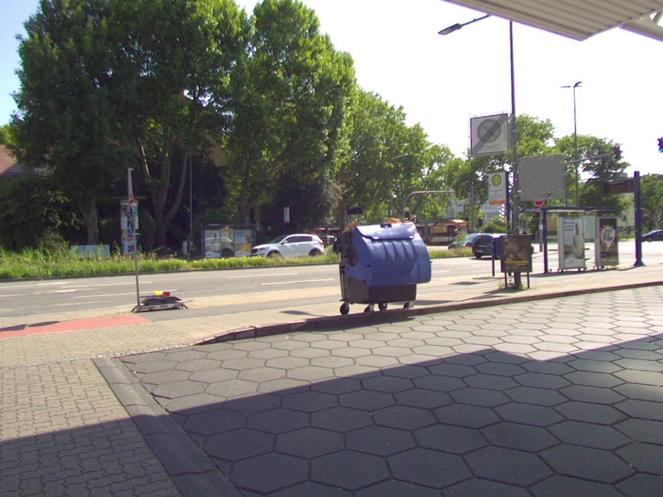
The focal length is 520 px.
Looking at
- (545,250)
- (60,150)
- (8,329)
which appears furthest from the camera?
(60,150)

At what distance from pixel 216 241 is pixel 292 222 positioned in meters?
12.1

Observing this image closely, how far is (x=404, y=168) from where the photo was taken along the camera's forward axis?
62443mm

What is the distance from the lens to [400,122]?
2509 inches

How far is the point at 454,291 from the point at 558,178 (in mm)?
3689

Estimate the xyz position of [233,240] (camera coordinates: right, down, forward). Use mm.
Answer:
(-6711, -520, 35265)

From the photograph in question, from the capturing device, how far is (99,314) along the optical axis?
35.4ft

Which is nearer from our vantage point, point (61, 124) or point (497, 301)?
point (497, 301)

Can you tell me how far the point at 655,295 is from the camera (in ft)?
35.0

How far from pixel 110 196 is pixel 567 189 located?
3832cm

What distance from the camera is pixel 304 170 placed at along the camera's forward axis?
4349cm

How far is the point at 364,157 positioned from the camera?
208 ft

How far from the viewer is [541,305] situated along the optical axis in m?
9.53

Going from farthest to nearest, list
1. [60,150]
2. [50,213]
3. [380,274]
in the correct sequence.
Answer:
[50,213]
[60,150]
[380,274]

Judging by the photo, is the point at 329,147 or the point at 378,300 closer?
the point at 378,300

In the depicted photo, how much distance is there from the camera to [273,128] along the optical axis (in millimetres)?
44151

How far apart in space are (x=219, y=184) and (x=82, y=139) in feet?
56.6

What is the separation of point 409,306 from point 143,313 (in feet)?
18.2

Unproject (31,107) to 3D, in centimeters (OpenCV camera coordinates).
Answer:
(-1859, -850, 3130)

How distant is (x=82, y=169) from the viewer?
32122mm

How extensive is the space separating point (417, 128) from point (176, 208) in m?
33.6

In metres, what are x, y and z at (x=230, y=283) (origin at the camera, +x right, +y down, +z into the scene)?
(-3.67, 1.22, 18.85)
